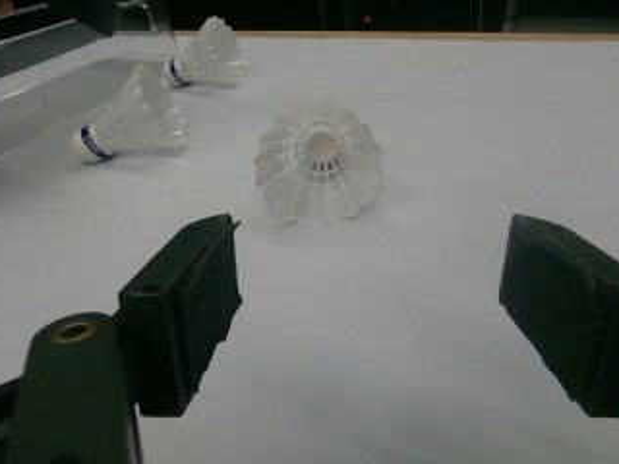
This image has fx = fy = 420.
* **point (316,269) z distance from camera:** 7.7 inches
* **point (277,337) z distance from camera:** 6.6 inches
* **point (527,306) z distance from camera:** 3.5 inches
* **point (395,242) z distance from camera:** 7.9 inches
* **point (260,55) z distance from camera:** 19.3 inches
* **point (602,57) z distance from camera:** 13.8 inches
